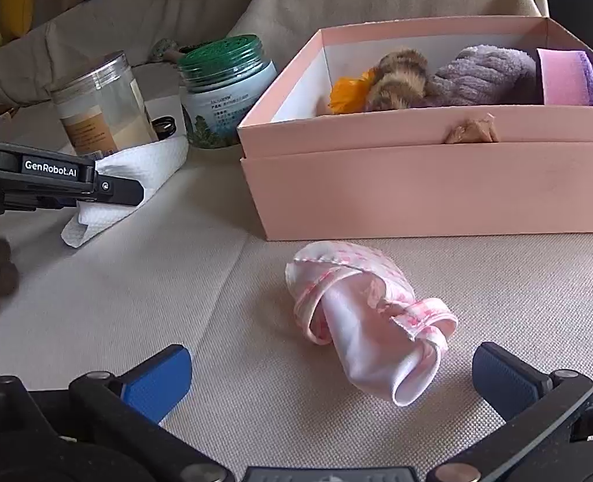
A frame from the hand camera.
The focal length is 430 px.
1. For this image, determine the depth of the spot at pixel column 393, row 138. (Unit: centimetres)
I'd say 18.1 centimetres.
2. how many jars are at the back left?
There are two jars.
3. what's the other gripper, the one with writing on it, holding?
It's holding a white tissue or paper towel.
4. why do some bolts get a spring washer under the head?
It helps keep the bolt from working loose under vibration.
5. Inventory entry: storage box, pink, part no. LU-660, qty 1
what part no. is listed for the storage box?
LU-660
6. What's the distance to the open pink box seen at column 446, row 180 from the camera position (centimetres)?
18.5 centimetres or so.
7. Tell me the distance from the camera to the spot seen at column 556, row 295. (Unit: centimetres)
It's 16.0 centimetres away.
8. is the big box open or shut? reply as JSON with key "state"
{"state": "open"}
9. I need to know: is the spot at pixel column 479, row 293 nearer the camera than the rolled pink-and-white cloth seen at column 371, row 319 is?
no
